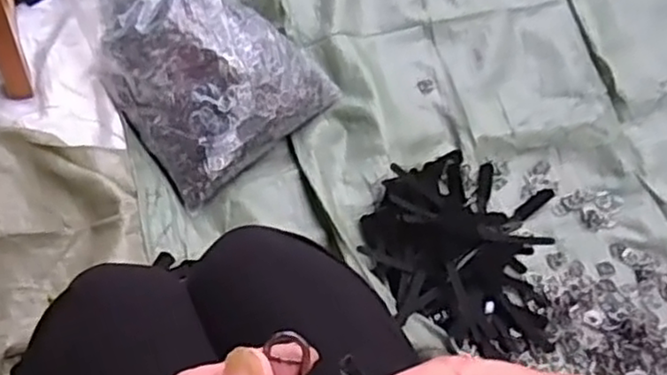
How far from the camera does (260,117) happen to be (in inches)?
33.03

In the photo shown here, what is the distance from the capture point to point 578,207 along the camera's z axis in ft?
3.02

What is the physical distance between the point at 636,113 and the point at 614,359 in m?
0.32

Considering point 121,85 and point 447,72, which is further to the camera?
point 447,72

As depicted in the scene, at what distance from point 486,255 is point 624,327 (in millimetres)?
178

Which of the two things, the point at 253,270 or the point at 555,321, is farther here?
the point at 555,321

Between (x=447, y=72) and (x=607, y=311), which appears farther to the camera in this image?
(x=447, y=72)

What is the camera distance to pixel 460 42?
994mm

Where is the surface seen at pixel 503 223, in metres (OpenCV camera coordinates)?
(0.193, 0.045, 0.878)

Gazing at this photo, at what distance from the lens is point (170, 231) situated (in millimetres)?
789

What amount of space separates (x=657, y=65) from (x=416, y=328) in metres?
0.48

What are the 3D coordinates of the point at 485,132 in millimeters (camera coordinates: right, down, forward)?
(181, -65, 939)

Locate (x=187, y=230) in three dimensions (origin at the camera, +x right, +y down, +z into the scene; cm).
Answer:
(-17.1, 4.9, 79.9)

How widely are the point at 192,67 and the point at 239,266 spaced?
1.533 feet

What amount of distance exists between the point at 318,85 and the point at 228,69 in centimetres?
11.8

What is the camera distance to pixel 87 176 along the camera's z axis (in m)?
0.78

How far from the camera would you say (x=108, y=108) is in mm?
865

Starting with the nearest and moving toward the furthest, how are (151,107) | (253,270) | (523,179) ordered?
1. (253,270)
2. (151,107)
3. (523,179)

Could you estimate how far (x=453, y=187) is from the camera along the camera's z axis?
35.00 inches

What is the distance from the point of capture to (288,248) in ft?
1.51

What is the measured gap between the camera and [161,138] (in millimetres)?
828

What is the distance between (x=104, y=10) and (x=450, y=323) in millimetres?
553

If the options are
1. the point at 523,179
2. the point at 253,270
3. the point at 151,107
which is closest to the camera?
the point at 253,270
